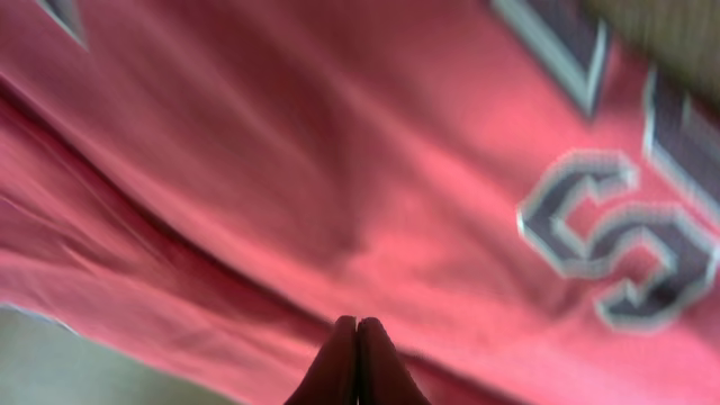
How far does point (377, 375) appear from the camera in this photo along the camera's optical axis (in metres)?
0.063

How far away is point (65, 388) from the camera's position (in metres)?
0.214

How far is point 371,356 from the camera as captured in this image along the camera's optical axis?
0.070m

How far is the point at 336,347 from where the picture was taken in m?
0.074

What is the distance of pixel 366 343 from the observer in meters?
0.075

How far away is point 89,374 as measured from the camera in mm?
200

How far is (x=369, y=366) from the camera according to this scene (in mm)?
67

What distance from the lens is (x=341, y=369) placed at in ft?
0.212

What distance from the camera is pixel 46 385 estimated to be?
217mm

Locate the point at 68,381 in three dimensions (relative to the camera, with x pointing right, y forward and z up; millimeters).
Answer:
(-168, 210, -105)
